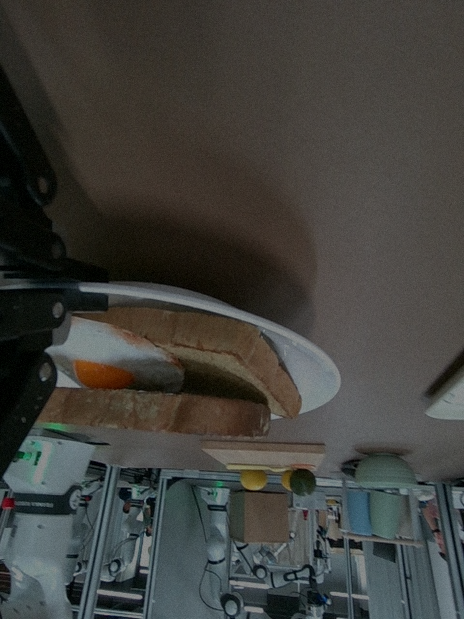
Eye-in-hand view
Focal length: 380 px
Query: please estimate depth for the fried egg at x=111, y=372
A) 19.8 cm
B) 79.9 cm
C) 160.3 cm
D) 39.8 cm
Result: A
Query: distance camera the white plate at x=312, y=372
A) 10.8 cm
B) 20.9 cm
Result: B
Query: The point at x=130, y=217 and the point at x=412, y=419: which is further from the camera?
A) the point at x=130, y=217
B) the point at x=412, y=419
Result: B
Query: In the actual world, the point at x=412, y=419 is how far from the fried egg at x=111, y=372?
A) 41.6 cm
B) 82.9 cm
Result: A
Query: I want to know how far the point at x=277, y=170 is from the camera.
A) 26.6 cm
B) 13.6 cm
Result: B
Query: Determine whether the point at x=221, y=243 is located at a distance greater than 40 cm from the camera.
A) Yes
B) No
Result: B
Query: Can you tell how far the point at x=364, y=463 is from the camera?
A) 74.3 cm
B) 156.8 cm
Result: A
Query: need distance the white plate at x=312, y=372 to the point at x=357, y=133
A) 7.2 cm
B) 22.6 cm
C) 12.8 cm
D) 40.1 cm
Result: C
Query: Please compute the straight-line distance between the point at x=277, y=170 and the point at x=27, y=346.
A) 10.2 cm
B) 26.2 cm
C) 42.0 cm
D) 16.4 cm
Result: A
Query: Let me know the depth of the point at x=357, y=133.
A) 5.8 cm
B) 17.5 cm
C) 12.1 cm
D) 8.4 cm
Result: C
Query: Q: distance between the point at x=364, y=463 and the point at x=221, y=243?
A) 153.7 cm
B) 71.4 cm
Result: B
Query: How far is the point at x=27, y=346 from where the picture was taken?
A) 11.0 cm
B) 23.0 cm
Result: A
